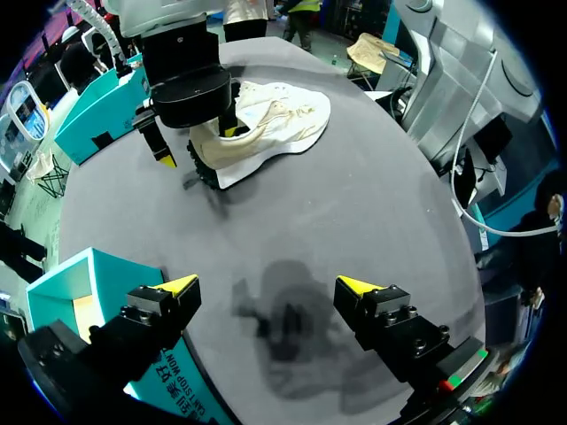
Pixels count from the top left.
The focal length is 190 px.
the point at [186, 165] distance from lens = 0.311 meters.
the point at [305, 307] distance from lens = 0.227 meters.
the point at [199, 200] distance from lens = 0.283 meters.
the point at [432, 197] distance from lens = 0.307 meters.
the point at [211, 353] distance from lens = 0.194 meters.
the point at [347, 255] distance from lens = 0.256 meters.
